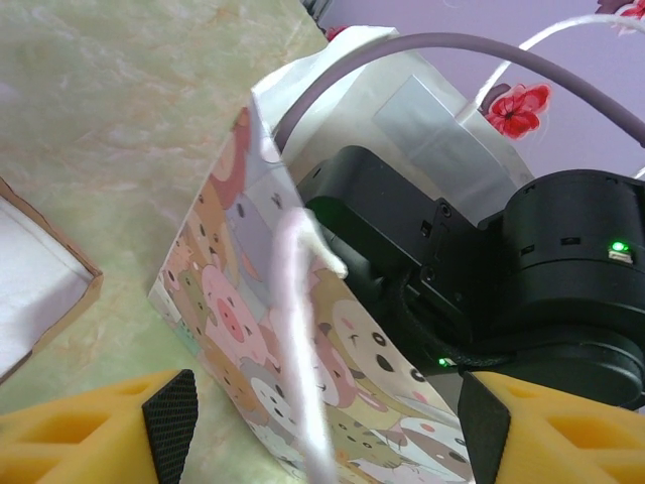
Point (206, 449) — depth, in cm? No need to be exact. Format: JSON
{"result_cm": 32}

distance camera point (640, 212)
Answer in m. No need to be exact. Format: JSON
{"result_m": 0.14}

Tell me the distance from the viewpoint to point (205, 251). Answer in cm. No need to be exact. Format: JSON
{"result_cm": 21}

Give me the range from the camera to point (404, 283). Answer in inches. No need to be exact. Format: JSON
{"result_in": 6}

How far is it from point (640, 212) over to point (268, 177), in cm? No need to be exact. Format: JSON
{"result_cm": 14}

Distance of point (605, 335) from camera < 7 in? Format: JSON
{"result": true}

